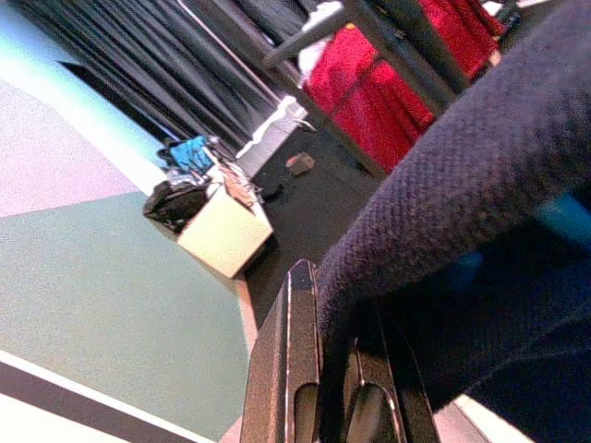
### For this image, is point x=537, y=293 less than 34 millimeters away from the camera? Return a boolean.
false

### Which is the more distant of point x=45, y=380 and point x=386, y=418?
Point x=45, y=380 is further.

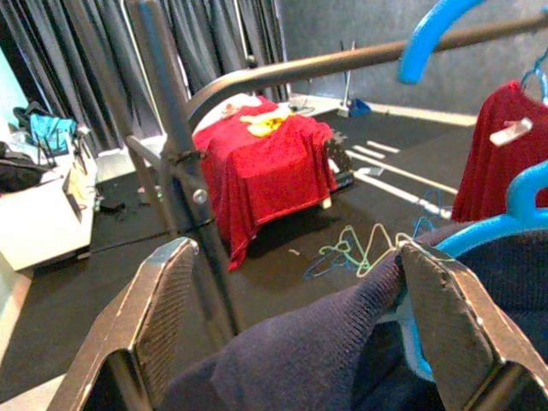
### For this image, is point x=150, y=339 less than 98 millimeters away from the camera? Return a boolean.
true

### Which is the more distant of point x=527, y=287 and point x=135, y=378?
Point x=527, y=287 is further.

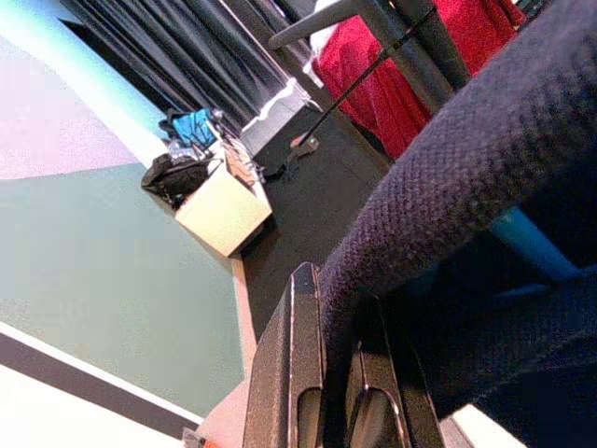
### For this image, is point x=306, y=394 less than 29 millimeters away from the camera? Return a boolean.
false

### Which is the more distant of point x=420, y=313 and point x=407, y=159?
Point x=420, y=313 is further.

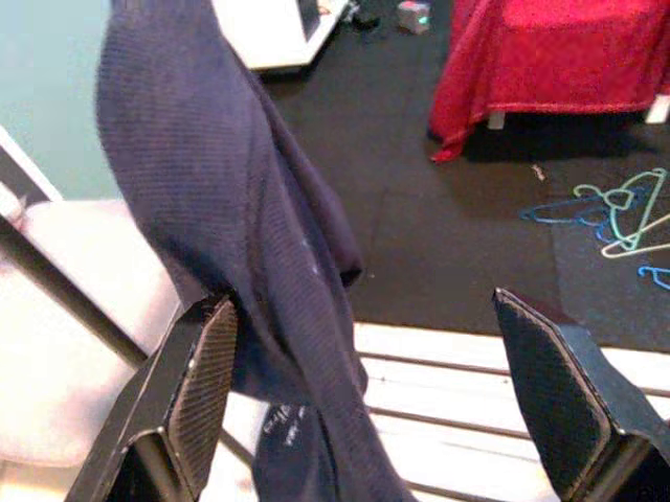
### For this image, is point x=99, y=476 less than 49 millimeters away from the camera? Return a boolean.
false

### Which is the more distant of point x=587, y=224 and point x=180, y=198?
Point x=587, y=224 is further.

